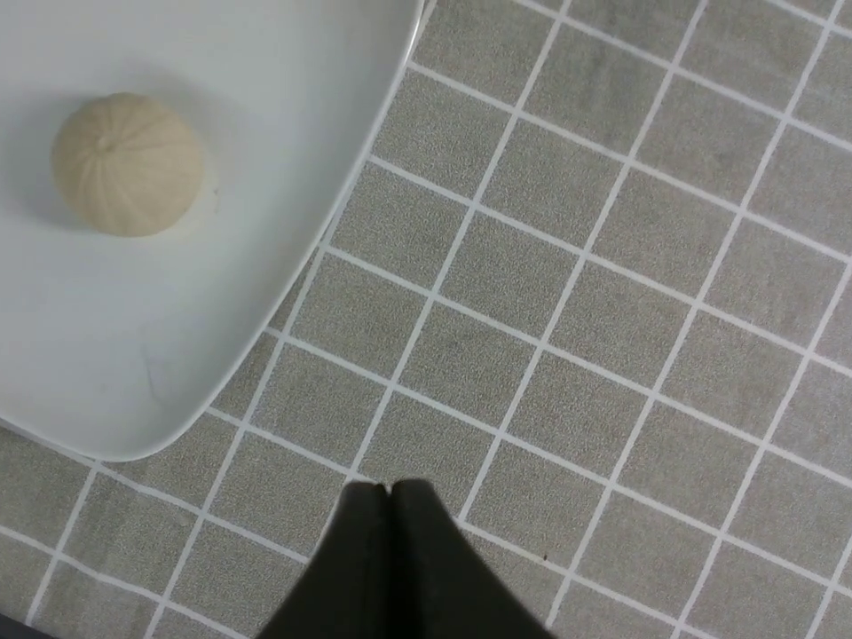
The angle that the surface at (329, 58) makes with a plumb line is 78 degrees.
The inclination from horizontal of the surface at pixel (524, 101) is 0 degrees.
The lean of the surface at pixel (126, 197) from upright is 51 degrees.
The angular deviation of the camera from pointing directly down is 4 degrees.
